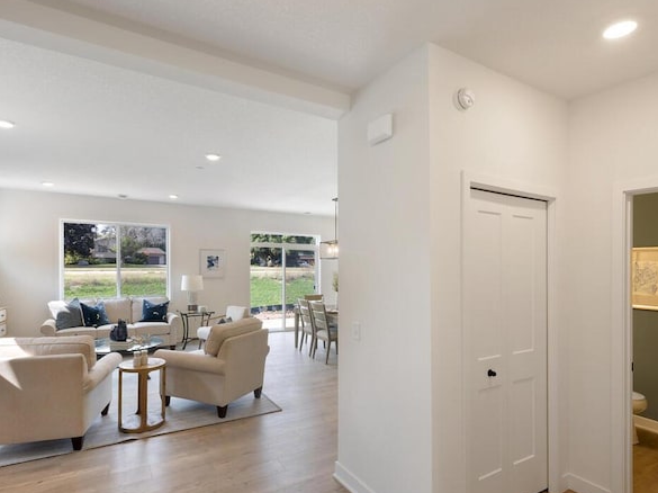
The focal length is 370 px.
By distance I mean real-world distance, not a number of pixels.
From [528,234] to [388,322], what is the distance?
1.12 meters

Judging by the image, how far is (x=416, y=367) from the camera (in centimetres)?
201

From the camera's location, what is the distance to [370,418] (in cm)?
234

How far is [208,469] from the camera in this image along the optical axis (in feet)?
8.99

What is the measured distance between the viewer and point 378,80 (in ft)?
7.77

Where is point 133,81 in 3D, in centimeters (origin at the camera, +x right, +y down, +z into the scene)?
(-136, -114, 258)

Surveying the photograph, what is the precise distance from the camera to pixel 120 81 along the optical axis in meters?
2.58

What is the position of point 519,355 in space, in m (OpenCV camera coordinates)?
(1.22, 0.70, 2.39)

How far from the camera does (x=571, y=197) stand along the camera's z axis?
2636mm

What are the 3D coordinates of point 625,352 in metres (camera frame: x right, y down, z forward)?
(1.86, 0.67, 2.34)

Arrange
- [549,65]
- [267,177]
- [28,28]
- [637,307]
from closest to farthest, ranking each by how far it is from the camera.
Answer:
[28,28] → [549,65] → [637,307] → [267,177]

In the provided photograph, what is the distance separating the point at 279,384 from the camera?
15.8 ft

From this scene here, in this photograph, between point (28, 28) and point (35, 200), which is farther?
point (35, 200)

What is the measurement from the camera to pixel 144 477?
8.61ft

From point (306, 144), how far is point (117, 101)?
67.9 inches

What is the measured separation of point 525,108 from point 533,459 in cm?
230

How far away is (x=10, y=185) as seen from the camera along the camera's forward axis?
19.3 ft

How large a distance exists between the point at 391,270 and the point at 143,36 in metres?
1.81

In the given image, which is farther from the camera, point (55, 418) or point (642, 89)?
point (55, 418)

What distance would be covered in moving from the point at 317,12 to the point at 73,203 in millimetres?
6741

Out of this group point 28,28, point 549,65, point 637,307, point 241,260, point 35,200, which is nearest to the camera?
point 28,28

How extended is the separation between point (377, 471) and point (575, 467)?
4.63ft

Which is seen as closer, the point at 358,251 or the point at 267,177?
the point at 358,251
